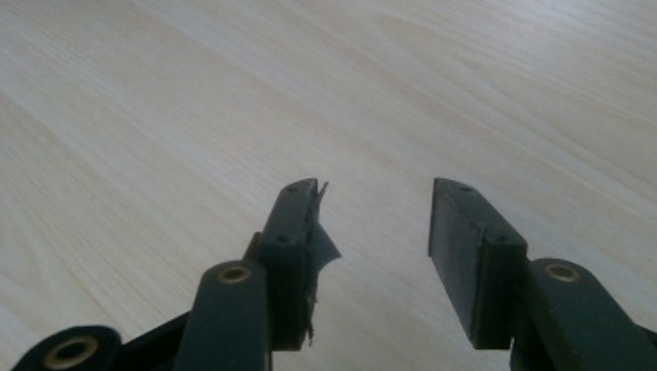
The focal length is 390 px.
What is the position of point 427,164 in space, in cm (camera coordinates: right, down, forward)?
(4.4, -0.9, 17.2)

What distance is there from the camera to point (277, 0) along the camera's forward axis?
0.218m

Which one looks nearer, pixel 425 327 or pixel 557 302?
pixel 557 302

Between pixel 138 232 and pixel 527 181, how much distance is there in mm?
172

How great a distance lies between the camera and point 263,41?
0.208 m

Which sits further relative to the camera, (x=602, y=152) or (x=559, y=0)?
(x=559, y=0)

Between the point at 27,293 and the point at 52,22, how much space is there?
0.157m

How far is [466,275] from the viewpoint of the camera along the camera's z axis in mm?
80

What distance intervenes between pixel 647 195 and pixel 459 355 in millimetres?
105

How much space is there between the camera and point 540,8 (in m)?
0.200

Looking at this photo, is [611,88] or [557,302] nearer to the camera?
[557,302]

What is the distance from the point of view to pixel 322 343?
5.85 inches

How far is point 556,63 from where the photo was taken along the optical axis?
186 millimetres

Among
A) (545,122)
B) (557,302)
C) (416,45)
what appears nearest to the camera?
(557,302)

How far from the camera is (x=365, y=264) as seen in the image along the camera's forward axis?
15.8 cm

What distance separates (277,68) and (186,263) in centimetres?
10.5

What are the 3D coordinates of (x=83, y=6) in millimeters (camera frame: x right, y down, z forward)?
(-145, -106, 231)

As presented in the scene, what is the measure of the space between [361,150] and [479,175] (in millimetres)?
53

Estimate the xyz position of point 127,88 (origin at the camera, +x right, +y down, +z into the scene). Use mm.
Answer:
(-105, -51, 205)

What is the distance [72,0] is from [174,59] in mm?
86

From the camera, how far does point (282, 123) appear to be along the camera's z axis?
187 mm

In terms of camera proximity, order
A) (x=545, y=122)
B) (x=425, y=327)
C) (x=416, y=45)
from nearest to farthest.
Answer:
(x=425, y=327)
(x=545, y=122)
(x=416, y=45)

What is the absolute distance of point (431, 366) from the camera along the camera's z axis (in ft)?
0.465
